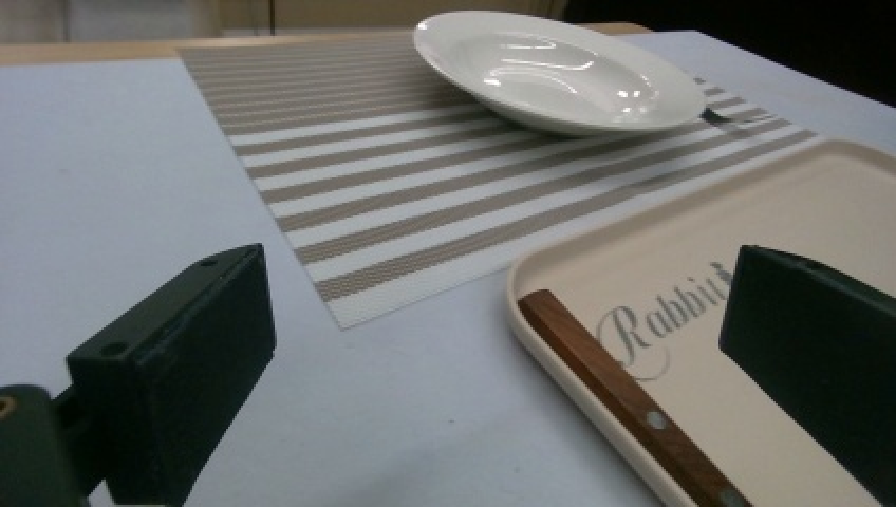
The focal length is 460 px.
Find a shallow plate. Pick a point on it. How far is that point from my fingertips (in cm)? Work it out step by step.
Where the fingertips would meet: at (488, 261), depth ~ 11.2 cm
Shallow plate: at (573, 83), depth ~ 38.5 cm
Forward = object depth - fingertip depth = 38.5 - 11.2 = 27.3 cm
Right of the fingertips ~ 9.6 cm
Down from the fingertips ~ -14.5 cm
Total distance = sqrt(forward**2 + right**2 + down**2) = sqrt(27.3**2 + 9.6**2 + (-14.5)**2) = 32.4 cm
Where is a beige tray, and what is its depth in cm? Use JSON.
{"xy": [637, 275], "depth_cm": 21.5}
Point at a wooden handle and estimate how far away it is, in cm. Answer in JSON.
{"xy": [626, 400], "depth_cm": 14.9}
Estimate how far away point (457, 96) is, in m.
0.346
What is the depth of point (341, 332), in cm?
17.0
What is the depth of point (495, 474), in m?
0.140
